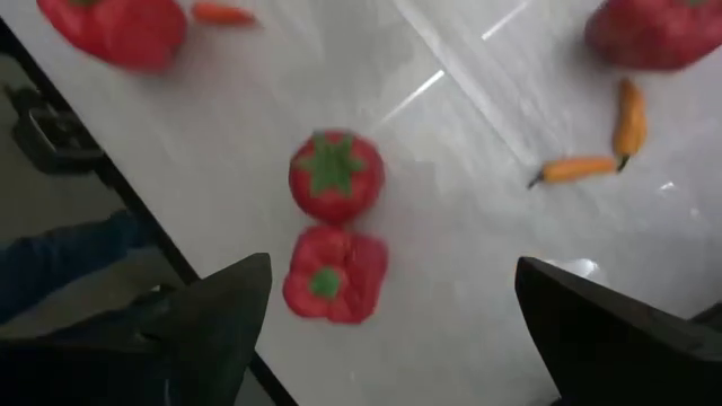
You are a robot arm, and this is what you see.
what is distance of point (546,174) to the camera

~26.7 cm.

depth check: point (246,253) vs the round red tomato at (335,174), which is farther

Point (246,253).

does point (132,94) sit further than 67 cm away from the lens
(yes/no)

No.

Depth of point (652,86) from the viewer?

~26.1 cm.

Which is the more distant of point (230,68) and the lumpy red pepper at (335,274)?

Point (230,68).

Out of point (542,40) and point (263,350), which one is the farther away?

Point (263,350).

